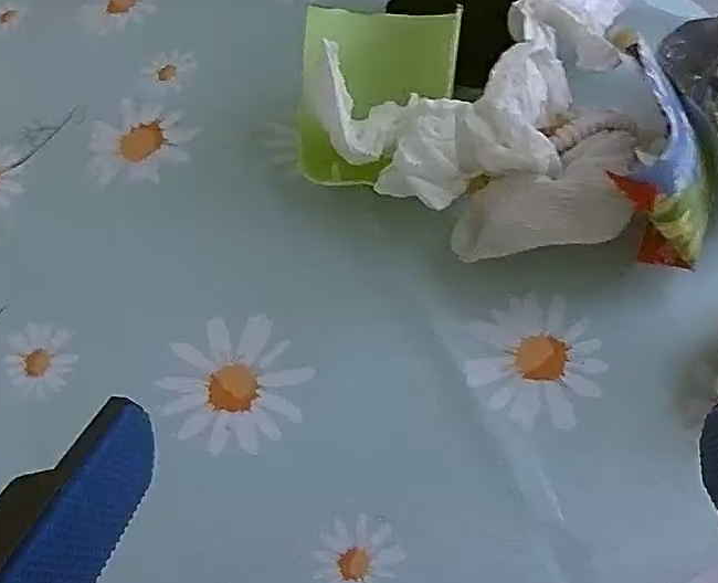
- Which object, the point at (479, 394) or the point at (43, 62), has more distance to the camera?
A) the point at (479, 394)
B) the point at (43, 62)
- B
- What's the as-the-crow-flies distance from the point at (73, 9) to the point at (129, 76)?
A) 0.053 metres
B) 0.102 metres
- B
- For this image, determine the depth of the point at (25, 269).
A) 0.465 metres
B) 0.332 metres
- B
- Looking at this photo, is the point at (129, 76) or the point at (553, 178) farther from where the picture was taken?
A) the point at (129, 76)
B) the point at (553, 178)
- A
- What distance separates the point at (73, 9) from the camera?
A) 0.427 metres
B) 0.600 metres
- A
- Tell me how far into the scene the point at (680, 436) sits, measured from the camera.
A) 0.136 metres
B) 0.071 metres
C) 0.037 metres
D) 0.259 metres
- D
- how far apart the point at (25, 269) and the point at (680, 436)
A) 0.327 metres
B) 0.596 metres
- A
